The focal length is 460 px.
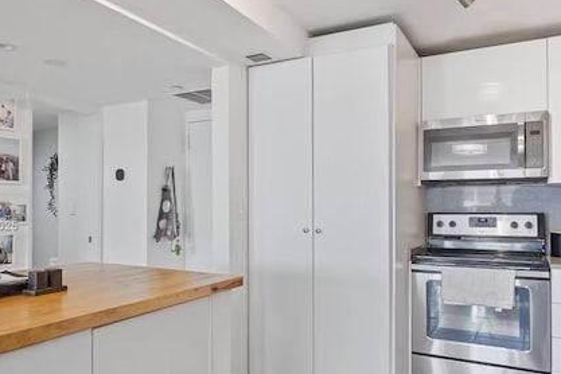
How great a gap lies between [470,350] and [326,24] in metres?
2.18

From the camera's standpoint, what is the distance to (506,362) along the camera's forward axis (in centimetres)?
264

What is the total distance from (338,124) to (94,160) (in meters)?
2.57

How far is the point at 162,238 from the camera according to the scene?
4.06m

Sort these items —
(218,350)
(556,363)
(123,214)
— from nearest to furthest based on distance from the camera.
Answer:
(218,350)
(556,363)
(123,214)

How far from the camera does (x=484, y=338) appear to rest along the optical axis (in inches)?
108

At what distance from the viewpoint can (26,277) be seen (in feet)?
4.91

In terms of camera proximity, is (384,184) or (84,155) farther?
(84,155)

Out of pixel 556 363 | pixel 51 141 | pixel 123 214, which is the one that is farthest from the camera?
pixel 51 141

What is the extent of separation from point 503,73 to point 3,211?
11.8 feet

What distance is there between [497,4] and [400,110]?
2.55 feet

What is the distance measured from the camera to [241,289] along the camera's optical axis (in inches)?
121

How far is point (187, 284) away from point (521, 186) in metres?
2.59

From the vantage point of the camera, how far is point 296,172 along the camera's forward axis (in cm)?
298

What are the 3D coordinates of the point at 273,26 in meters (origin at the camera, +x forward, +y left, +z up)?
(2.66, 0.04, 0.89)

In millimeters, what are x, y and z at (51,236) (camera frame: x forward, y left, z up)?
(5464, 2749, -595)

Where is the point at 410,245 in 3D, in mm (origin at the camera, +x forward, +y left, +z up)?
(3008, -851, -386)

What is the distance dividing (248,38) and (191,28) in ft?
1.08

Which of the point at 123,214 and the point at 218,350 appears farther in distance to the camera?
the point at 123,214

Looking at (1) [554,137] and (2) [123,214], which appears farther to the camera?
(2) [123,214]

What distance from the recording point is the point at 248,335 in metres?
3.08

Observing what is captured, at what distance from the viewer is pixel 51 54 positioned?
2.81m

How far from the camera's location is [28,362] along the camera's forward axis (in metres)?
1.04
